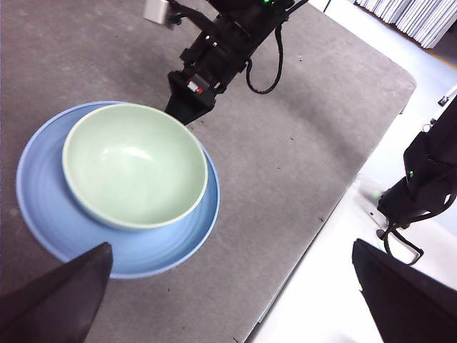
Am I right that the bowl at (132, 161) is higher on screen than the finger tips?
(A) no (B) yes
(B) yes
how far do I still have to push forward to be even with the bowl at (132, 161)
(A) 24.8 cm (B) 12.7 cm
(A) 24.8 cm
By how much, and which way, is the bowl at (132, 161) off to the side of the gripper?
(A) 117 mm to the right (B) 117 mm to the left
(B) 117 mm to the left
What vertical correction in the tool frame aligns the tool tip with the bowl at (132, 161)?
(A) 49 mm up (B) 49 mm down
(B) 49 mm down
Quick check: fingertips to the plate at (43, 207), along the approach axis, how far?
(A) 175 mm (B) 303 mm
(A) 175 mm
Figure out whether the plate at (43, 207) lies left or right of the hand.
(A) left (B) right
(A) left
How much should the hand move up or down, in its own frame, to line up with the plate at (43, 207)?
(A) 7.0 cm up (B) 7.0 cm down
(B) 7.0 cm down
